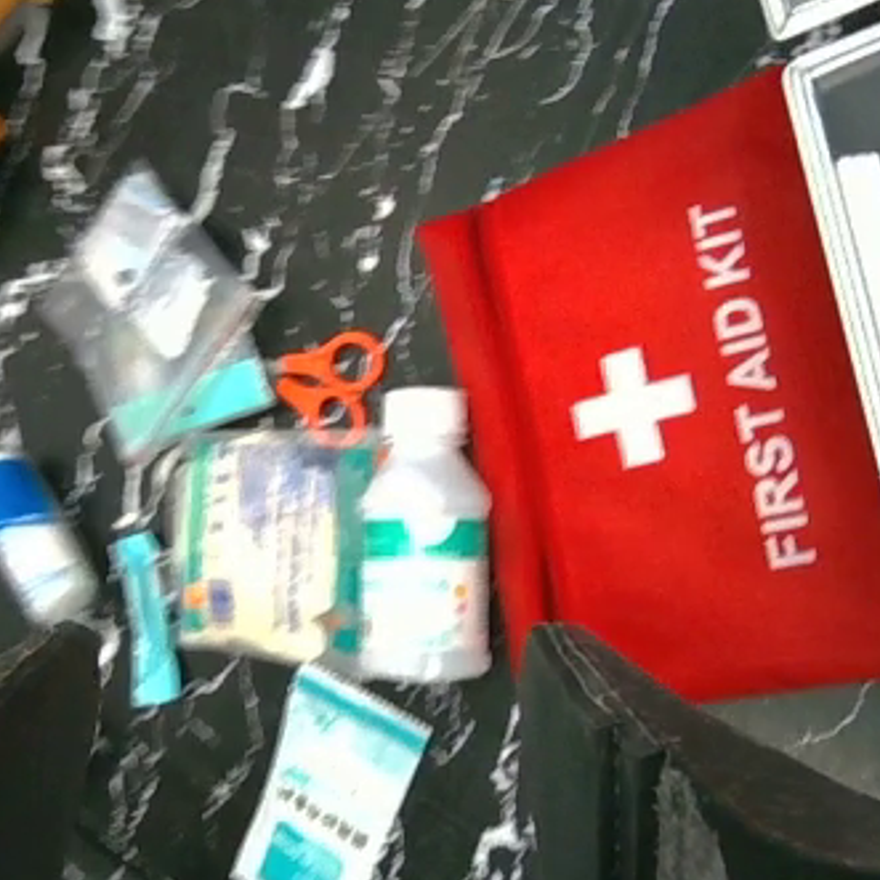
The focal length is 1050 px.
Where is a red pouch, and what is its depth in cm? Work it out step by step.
Position in the image: (642, 320)
Edge pixels: (594, 153), (728, 695)
Apparent span = √((728 - 594)² + (695 - 153)²) = 558 px
Physical span ≈ 18.0 cm
Distance = focal length · physical span / apparent span = 1050 · 18.0 / 558 = 33.9 cm
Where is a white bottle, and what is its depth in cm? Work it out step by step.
Position in the image: (429, 501)
Edge pixels: (426, 389), (426, 681)
Apparent span = 681 - 389 = 292 px
Physical span ≈ 10.0 cm
Distance = focal length · physical span / apparent span = 1050 · 10.0 / 292 = 36.0 cm
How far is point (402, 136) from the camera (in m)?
0.407
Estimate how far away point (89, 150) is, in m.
0.495
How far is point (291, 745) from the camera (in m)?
0.423
